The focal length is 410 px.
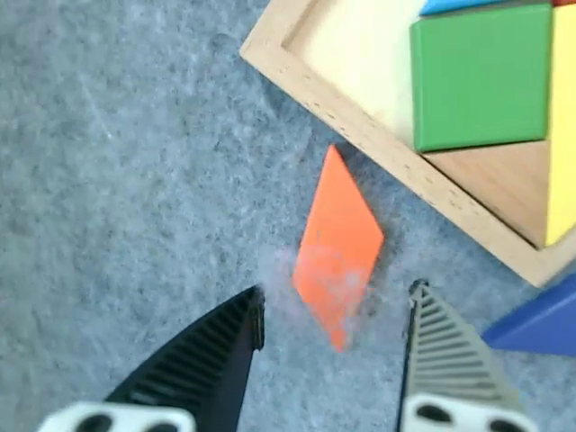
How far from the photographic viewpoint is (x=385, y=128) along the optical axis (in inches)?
4.91

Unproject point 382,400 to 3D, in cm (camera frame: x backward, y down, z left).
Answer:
(-16.4, 7.4, -3.8)

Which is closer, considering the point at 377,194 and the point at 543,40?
the point at 543,40

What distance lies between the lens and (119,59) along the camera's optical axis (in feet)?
0.421

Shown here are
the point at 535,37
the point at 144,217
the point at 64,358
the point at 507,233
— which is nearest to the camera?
the point at 535,37

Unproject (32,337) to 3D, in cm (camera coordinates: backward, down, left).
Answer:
(-17.2, 5.1, 10.7)

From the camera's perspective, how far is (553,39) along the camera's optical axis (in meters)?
0.105

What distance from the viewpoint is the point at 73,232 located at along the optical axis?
0.152 metres

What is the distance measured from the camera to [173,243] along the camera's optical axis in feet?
0.488

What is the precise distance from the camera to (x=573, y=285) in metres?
0.134

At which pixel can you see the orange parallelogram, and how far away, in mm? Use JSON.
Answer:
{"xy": [340, 245], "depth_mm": 137}

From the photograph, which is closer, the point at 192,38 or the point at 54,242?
the point at 192,38

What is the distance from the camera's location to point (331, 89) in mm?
117

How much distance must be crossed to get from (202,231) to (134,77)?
5.5cm

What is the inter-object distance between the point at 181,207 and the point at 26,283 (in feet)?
0.247

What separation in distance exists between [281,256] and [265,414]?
0.244 ft

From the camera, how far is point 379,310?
5.89 inches

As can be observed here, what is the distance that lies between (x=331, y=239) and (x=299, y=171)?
0.083 feet
